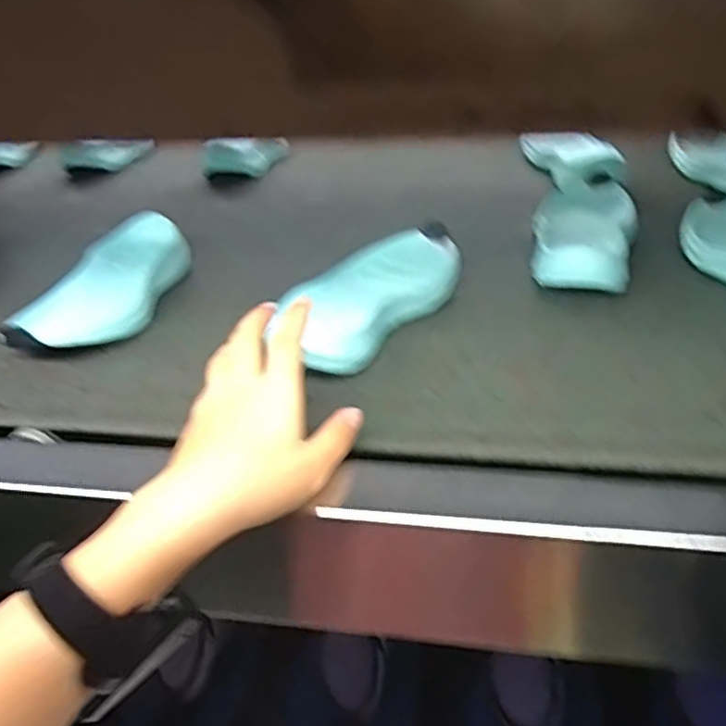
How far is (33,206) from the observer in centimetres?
82.1

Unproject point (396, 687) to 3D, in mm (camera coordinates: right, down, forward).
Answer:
(37, 357, 745)

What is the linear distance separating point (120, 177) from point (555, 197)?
1.748 ft

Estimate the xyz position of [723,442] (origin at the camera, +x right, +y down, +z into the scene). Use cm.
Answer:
(20.4, 4.5, 38.3)

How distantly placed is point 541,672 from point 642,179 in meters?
0.53

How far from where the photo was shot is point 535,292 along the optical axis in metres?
0.56

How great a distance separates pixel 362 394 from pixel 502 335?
12.5 cm

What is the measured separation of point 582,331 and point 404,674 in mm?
458

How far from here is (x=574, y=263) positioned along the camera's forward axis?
20.82 inches

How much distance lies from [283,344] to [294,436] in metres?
0.06

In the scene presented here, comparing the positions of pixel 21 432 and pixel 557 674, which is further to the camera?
pixel 557 674

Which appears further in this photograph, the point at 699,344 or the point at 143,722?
the point at 143,722

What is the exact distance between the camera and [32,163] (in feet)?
3.08

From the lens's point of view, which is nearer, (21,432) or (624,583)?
(21,432)

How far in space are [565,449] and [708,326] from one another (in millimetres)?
186

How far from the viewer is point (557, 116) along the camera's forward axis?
0.414 feet

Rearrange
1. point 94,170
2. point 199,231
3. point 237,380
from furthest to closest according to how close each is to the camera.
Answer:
point 94,170
point 199,231
point 237,380

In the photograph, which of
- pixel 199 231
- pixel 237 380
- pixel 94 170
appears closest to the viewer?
pixel 237 380

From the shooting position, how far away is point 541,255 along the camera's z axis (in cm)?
55.7

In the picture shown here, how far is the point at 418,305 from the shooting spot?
528mm

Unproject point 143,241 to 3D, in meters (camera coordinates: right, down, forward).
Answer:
(-0.196, -0.109, 0.607)

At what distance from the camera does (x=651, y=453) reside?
381mm

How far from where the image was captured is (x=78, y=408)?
44.7 cm
